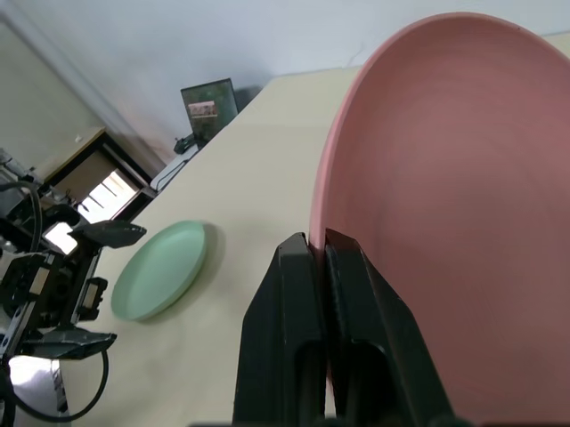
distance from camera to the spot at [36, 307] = 10 inches
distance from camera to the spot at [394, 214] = 5 inches
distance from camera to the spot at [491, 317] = 5 inches
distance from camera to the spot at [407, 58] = 5 inches
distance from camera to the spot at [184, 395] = 15 inches
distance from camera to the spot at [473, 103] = 6 inches
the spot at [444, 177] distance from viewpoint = 6 inches
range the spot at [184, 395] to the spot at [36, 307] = 7 inches
